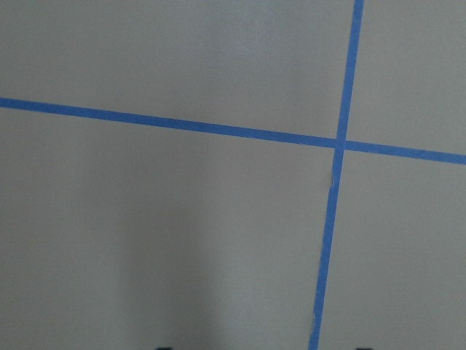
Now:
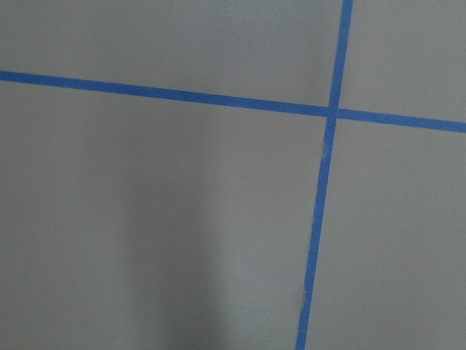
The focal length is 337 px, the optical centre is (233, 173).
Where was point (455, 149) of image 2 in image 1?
[456, 180]
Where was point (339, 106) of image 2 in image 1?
[346, 138]
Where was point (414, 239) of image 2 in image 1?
[419, 266]
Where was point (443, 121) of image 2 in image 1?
[444, 153]
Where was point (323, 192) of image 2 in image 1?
[332, 219]
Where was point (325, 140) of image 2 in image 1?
[333, 170]
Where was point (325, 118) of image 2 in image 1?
[332, 149]
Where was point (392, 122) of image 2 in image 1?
[396, 154]
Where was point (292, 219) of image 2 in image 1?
[302, 246]
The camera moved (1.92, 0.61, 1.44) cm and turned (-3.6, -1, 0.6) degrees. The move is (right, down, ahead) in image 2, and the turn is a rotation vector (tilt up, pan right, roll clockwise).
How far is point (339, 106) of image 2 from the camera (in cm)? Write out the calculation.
In image 1: (346, 138)
Lens distortion: small
Corrected for the turn = (346, 138) rotated by (3.6, 1, -0.6) degrees = (353, 115)
Shift in x = 353 - 339 = 14 px
Pixels from centre = 353 - 233 = 120 px
Depth = (focal length · move right - pixels from centre · move ahead) / shift = (337 · 1.92 - 120 · 1.44) / 14 = (647.04 - 172.8) / 14 = 474.24 / 14 = 33.9 cm
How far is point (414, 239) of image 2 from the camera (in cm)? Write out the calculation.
In image 1: (419, 266)
Lens distortion: small
Corrected for the turn = (419, 266) rotated by (3.6, 1, -0.6) degrees = (425, 242)
Shift in x = 425 - 414 = 11 px
Pixels from centre = 425 - 233 = 192 px
Depth = (focal length · move right - pixels from centre · move ahead) / shift = (337 · 1.92 - 192 · 1.44) / 11 = (647.04 - 276.48) / 11 = 370.56 / 11 = 33.7 cm
